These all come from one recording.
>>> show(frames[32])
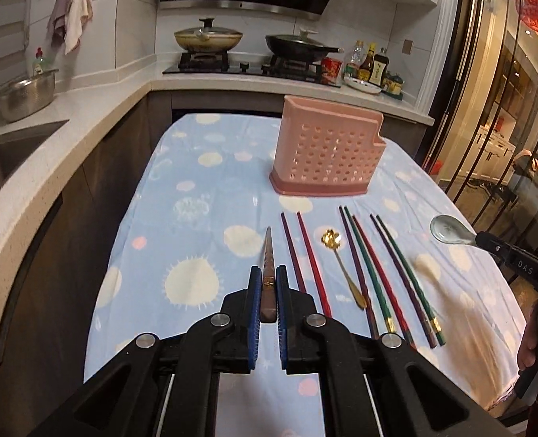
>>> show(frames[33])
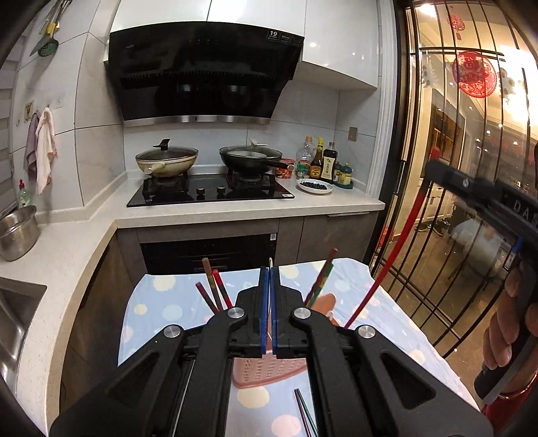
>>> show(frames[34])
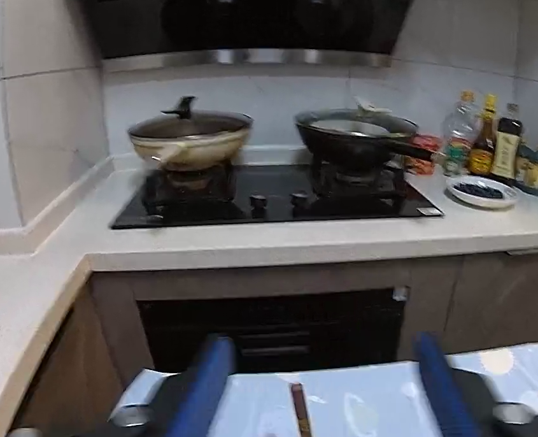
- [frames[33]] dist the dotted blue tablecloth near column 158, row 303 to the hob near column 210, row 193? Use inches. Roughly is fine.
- 23 in
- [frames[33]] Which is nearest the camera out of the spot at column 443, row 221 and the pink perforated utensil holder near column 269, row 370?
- the pink perforated utensil holder near column 269, row 370
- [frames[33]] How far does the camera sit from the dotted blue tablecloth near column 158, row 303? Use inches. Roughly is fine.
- 16 in
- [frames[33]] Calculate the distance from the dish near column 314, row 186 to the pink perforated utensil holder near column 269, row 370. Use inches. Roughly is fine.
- 38 in
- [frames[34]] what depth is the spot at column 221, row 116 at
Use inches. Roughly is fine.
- 38 in
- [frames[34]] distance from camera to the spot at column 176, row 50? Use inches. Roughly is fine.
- 42 in
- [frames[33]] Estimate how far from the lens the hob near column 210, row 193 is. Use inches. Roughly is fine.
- 36 in
